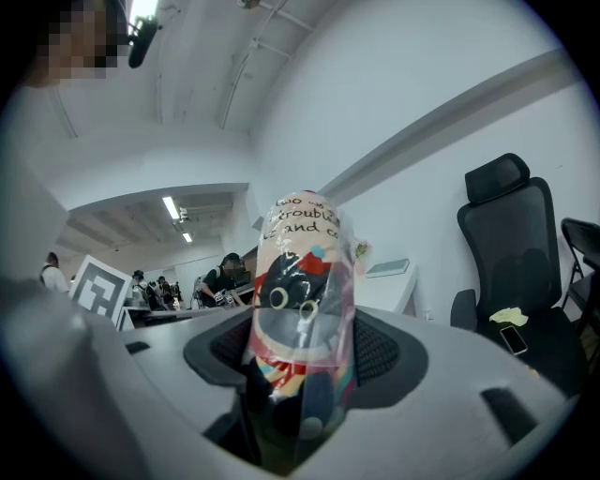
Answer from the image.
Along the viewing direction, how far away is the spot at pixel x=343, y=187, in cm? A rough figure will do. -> That's 109 cm.
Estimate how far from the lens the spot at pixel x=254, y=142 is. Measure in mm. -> About 1916 mm from the camera.
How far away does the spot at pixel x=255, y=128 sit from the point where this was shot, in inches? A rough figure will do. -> Around 72 in.
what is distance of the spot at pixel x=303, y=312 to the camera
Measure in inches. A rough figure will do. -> The spot at pixel x=303, y=312 sits about 3 in away.
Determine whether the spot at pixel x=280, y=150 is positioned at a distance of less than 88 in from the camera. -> Yes
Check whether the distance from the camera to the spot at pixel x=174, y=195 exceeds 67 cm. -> Yes
